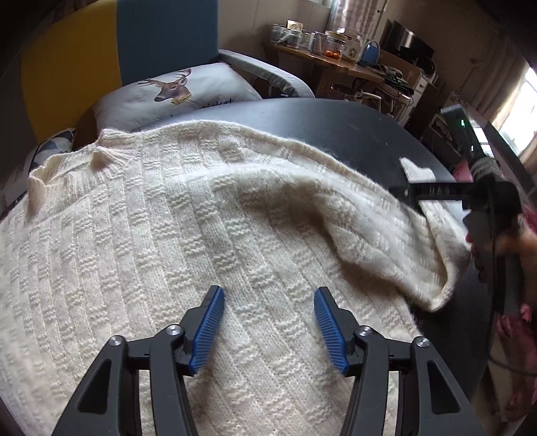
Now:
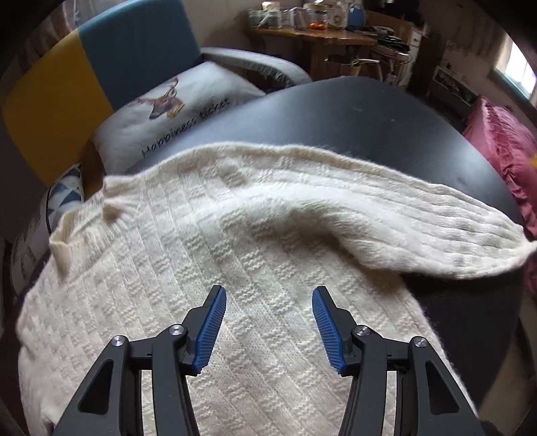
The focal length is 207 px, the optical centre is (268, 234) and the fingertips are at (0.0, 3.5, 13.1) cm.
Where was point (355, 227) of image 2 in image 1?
[338, 213]
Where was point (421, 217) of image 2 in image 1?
[404, 236]
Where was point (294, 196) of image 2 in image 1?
[289, 172]
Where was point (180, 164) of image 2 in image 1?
[182, 131]
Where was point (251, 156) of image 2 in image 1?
[253, 139]
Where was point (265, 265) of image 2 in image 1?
[250, 233]
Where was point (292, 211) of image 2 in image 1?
[285, 185]
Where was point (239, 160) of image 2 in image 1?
[240, 140]
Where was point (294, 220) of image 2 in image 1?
[286, 195]
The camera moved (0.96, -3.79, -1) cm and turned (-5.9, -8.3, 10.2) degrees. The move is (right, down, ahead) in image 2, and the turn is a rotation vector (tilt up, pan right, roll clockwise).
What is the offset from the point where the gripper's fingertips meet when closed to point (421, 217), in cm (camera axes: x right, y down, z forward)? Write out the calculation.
Same point in image 1: (404, 236)
Lens distortion: too large to triangulate
Estimated depth ≈ 16.6 cm
Right of the camera ≈ 15.4 cm
Down from the camera ≈ -1.7 cm
Offset = (right, down, depth) − fingertips = (15.4, -1.7, 16.6) − (0.0, 3.5, 13.1) = (15.4, -5.2, 3.5) cm
Is that point where the fingertips would close? no
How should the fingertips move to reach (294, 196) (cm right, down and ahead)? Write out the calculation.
Same point in image 1: (289, 172)
Lens distortion: small
Corrected for the turn = (289, 172) rotated by (5.9, 8.3, -10.2) degrees = (307, 141)
Parallax in y = 141 − 196 = -55 px
Pixels from centre = 141 − 234 = -93 px
Depth = (focal length × move down − pixels from centre × move ahead) / parallax = (207 × (-3.79) − (-93) × (-1)) / (-55) = (-784.53 − 93) / (-55) = -877.53 / (-55) = 16.0 cm
Right of the camera = (x − centre x) × depth / focal length = (294 − 268) × 16.0 / 207 = 2.0 cm
Down from the camera = (y − centre y) × depth / focal length = (196 − 234) × 16.0 / 207 = -2.9 cm
Offset = (right, down, depth) − fingertips = (2.0, -2.9, 16.0) − (0.0, 3.5, 13.1) = (2.0, -6.4, 2.9) cm
Is that point where the fingertips would close? no
